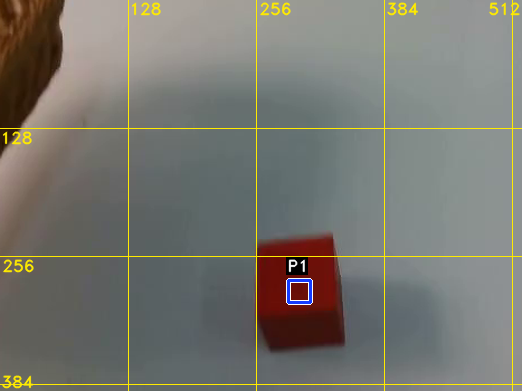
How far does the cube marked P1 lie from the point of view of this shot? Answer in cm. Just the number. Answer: 40.3
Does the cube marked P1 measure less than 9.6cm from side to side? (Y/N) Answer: Y
